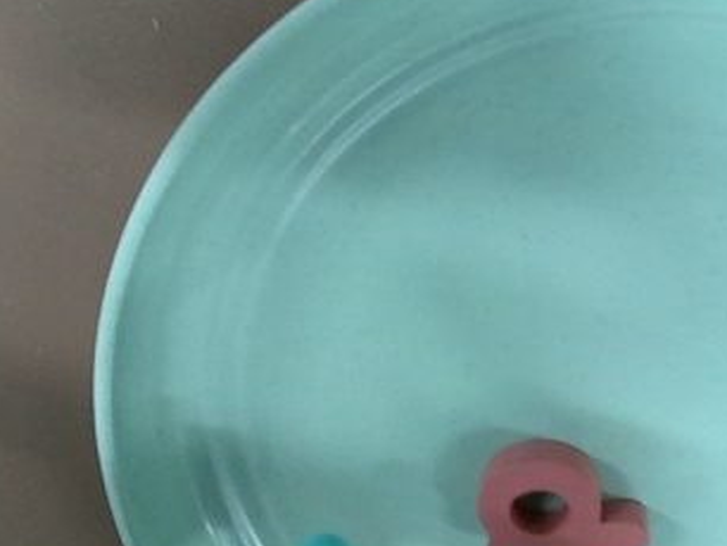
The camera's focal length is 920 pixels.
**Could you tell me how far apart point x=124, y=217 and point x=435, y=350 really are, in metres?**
0.07 m

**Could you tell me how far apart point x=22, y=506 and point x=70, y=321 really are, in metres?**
0.05 m

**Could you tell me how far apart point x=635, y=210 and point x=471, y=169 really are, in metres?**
0.03 m

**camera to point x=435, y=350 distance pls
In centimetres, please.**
18 cm

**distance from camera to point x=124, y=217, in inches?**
7 in

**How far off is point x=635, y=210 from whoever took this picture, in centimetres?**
16 cm

